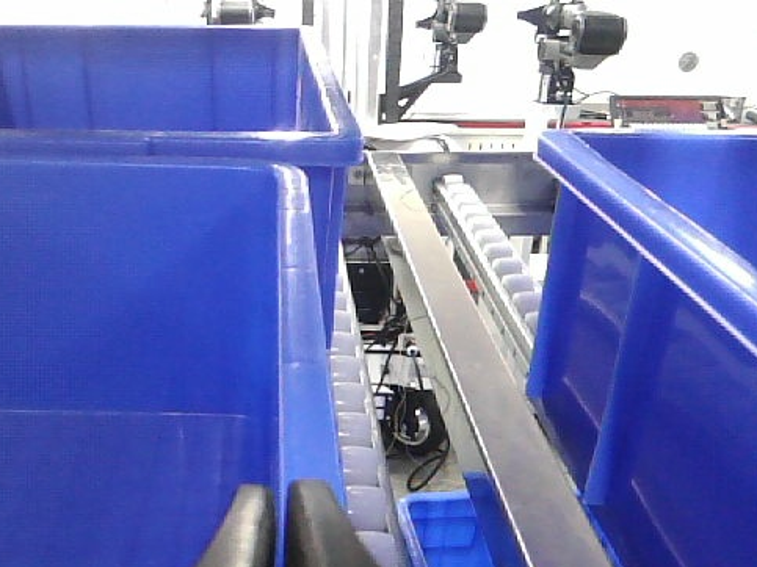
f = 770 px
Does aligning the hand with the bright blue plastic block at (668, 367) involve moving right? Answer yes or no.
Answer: yes
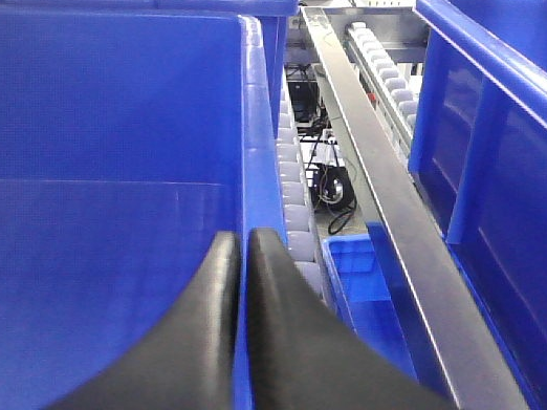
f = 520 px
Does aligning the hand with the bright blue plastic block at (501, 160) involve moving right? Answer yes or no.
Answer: yes
